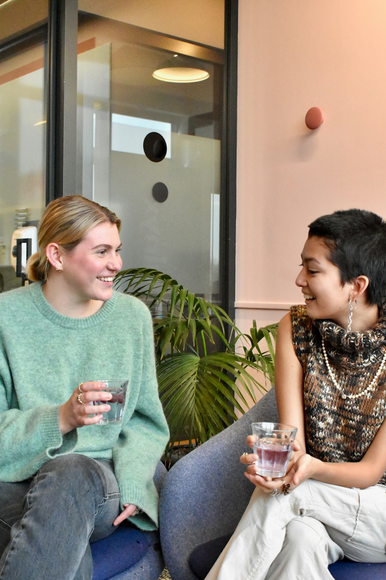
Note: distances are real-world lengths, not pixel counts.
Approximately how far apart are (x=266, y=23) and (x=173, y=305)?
2031 mm

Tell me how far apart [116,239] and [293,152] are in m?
2.14

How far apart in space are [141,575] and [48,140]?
2.20 metres

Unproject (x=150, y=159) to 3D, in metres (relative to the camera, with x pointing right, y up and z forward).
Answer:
(-0.23, 0.72, 3.71)

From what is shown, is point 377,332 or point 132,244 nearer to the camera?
point 377,332

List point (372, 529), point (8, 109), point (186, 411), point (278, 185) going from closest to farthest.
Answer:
1. point (372, 529)
2. point (186, 411)
3. point (8, 109)
4. point (278, 185)

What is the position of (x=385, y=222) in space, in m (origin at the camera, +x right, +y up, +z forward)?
(0.52, 0.18, 1.82)

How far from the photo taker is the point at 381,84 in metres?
3.33

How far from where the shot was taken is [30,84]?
3.18 metres

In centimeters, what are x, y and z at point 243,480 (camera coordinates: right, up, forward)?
(14, -53, 187)

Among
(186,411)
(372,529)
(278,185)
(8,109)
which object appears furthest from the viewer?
(278,185)

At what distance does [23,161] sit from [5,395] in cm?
166

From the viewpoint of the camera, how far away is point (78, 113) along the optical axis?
334 cm

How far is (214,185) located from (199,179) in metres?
0.13

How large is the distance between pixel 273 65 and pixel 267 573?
3.11 metres

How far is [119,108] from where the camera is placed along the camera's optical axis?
356 cm

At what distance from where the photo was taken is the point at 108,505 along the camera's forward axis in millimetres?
1612

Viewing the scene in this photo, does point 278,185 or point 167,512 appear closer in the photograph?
point 167,512

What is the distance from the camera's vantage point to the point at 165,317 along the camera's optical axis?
359 centimetres

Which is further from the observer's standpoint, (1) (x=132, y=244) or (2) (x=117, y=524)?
(1) (x=132, y=244)

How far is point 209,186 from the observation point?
13.3 ft

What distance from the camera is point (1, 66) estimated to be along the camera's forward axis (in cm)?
308

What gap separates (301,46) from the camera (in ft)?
12.3
